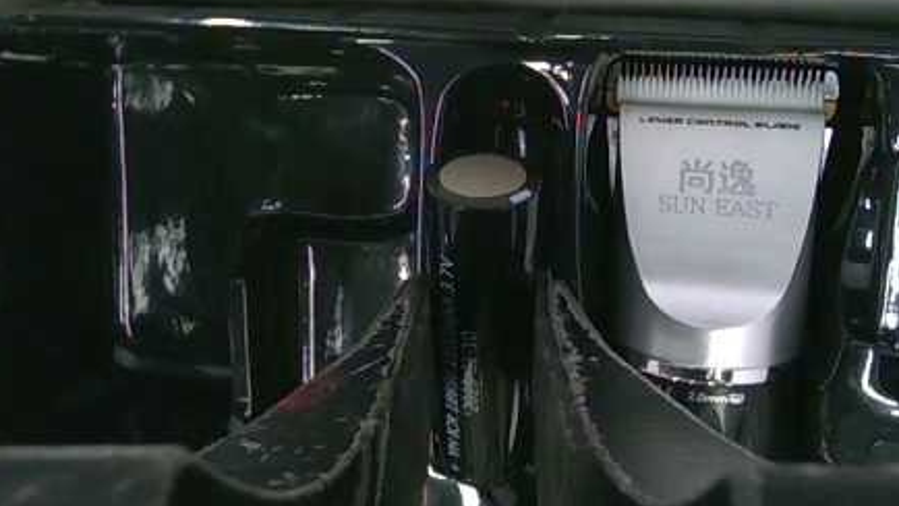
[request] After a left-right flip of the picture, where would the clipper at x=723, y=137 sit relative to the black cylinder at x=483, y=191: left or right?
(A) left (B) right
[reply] (A)
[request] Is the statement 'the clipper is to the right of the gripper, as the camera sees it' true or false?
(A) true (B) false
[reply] (A)
